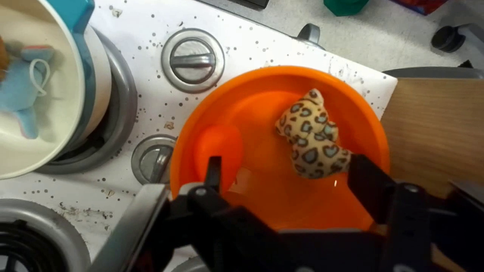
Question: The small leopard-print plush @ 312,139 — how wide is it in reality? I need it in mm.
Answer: 38 millimeters or so.

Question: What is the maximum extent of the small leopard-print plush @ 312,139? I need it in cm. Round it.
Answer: It comes to about 6 centimeters.

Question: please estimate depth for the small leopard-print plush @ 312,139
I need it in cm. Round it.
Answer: Approximately 21 centimeters.

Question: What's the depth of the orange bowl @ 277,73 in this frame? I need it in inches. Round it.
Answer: I'd estimate 8 inches.

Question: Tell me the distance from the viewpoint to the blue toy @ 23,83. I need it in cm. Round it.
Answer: I'd say 20 centimeters.

